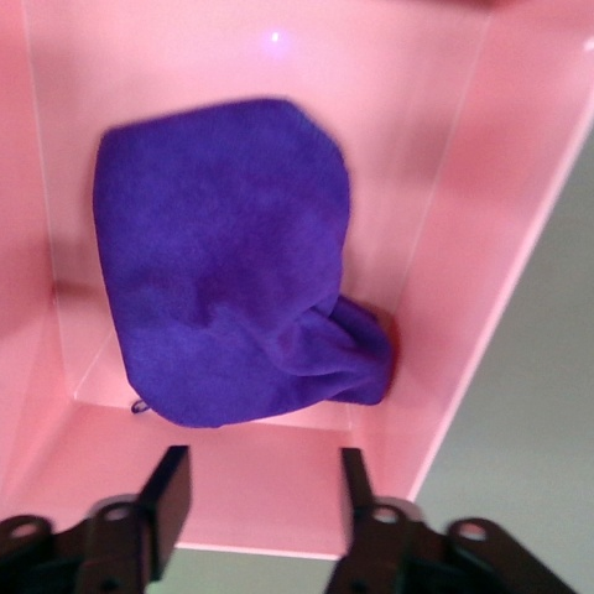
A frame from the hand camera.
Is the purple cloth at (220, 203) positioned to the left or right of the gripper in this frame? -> Left
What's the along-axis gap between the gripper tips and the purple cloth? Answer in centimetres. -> 12.2 centimeters
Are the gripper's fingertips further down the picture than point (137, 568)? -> No
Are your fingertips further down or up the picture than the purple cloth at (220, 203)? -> Down
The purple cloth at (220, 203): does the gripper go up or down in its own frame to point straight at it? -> Up
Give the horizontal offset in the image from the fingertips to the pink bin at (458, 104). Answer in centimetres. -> Right 9.6 centimeters
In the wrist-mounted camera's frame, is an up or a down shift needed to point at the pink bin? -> Up
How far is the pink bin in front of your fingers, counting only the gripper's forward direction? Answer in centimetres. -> 10.6 centimeters
